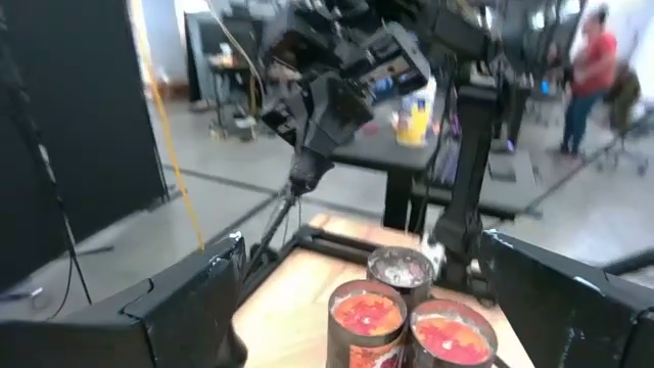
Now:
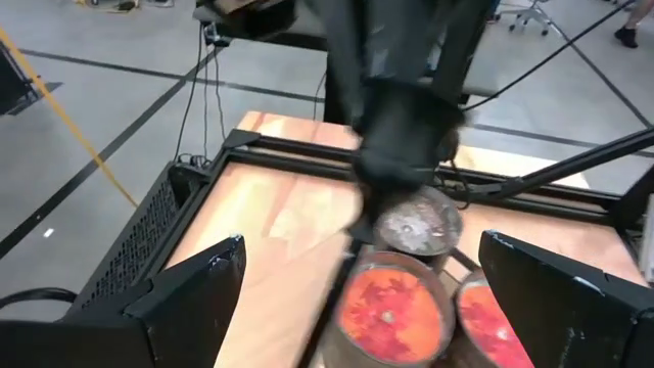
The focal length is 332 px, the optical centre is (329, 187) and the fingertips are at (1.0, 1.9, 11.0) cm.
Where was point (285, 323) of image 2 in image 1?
[309, 335]
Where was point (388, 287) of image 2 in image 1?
[372, 305]
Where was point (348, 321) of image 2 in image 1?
[340, 318]
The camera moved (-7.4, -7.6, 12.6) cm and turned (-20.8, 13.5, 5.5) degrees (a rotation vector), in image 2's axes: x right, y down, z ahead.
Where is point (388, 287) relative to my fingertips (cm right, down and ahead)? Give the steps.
Same point in image 1: (372, 305)
Lens distortion: small
Without the rotation = (372, 305) rotated by (20.8, -13.5, -5.5) degrees = (297, 179)
Disparity in y = 179 - 287 = -108 px
Pixels from centre = 179 - 187 = -8 px
Depth = (focal length * move down - pixels from centre * move ahead) / disparity = (332 * (-7.6) - (-8) * 12.6) / (-108) = (-2523.2 - (-100.8)) / (-108) = -2422.4 / (-108) = 22.4 cm
Right of the camera = (x - centre x) * depth / focal length = (388 - 329) * 22.4 / 332 = 4.0 cm
Down from the camera = (y - centre y) * depth / focal length = (287 - 187) * 22.4 / 332 = 6.7 cm
Offset = (right, down, depth) - fingertips = (4.0, 6.7, 22.4) - (1.0, 1.9, 11.0) = (3.0, 4.8, 11.4) cm
If I closed now, would that point be between the fingertips? no
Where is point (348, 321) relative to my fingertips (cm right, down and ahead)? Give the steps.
Same point in image 1: (340, 318)
Lens distortion: small
Without the rotation = (340, 318) rotated by (20.8, -13.5, -5.5) degrees = (268, 194)
Disparity in y = 194 - 321 = -127 px
Pixels from centre = 194 - 187 = 7 px
Depth = (focal length * move down - pixels from centre * move ahead) / disparity = (332 * (-7.6) - 7 * 12.6) / (-127) = (-2523.2 - 88.2) / (-127) = -2611.4 / (-127) = 20.6 cm
Right of the camera = (x - centre x) * depth / focal length = (348 - 329) * 20.6 / 332 = 1.2 cm
Down from the camera = (y - centre y) * depth / focal length = (321 - 187) * 20.6 / 332 = 8.3 cm
Offset = (right, down, depth) - fingertips = (1.2, 8.3, 20.6) - (1.0, 1.9, 11.0) = (0.2, 6.4, 9.6) cm
If I closed now, would that point be between the fingertips? no
